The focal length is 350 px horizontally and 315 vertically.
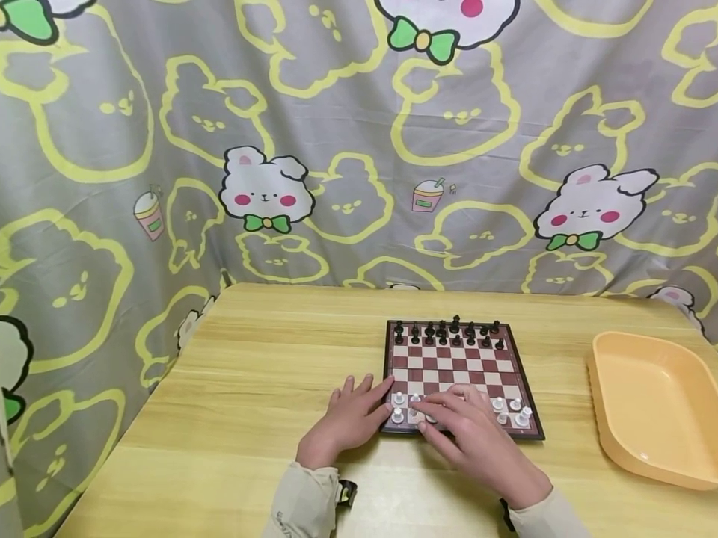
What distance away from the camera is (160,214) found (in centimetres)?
54.9

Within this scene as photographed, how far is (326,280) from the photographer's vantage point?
31.83 inches

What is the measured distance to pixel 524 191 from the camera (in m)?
0.609

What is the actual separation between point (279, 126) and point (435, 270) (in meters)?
0.428

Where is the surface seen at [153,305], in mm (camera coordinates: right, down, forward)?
(-324, 65, 574)

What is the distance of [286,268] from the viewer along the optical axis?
0.790 m

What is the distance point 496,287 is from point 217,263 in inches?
24.41

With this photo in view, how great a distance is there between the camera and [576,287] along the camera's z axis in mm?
728

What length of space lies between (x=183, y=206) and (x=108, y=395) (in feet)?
1.151

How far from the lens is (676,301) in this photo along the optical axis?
2.297ft

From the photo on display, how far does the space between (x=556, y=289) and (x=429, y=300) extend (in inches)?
11.26

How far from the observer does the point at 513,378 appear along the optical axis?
1.843 feet

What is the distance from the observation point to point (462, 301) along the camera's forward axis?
2.431ft

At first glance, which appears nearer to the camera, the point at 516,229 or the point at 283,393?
the point at 283,393

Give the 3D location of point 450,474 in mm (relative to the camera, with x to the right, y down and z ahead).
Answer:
(124, 312, 466)

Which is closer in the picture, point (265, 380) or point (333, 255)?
point (265, 380)

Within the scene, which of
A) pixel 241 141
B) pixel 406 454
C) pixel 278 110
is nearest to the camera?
pixel 406 454

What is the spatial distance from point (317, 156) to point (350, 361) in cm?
40.0

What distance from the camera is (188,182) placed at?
25.60 inches

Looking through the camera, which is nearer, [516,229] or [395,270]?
[516,229]

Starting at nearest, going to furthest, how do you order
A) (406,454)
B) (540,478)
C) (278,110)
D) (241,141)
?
(540,478)
(406,454)
(278,110)
(241,141)

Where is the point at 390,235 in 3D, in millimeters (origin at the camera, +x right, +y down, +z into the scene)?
(65, -76, 707)

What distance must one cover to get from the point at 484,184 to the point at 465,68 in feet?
0.658
